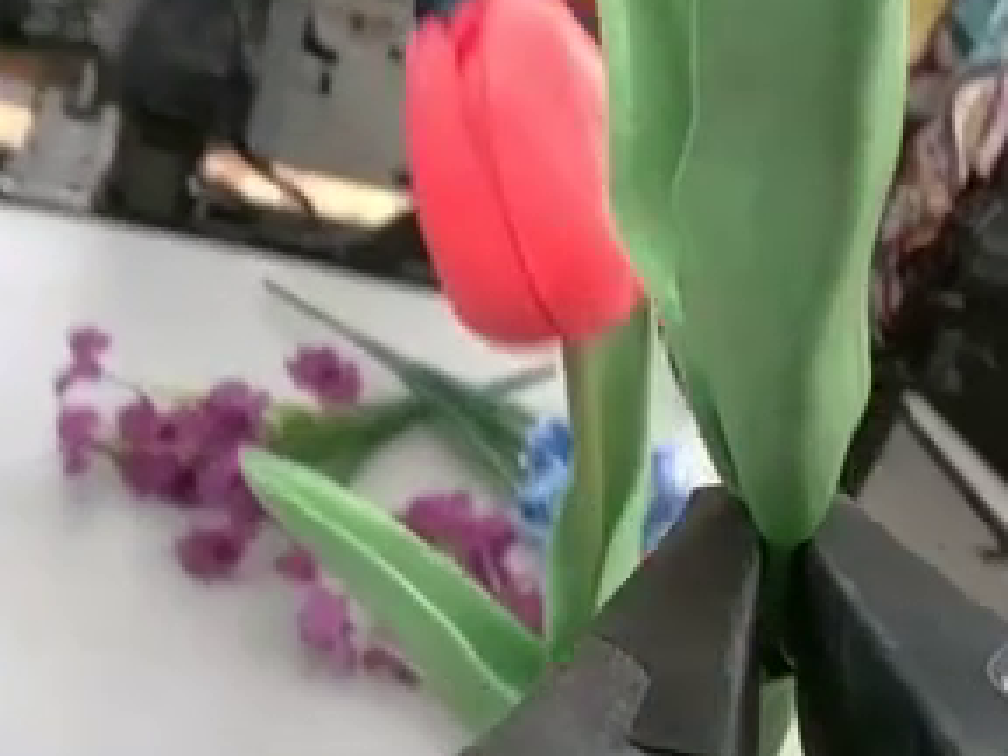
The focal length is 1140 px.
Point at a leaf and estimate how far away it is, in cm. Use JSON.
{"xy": [467, 642], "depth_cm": 16.6}
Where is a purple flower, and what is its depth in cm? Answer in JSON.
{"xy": [327, 376], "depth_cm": 64.6}
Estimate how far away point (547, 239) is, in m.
0.149
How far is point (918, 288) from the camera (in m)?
0.971
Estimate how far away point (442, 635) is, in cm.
16.5
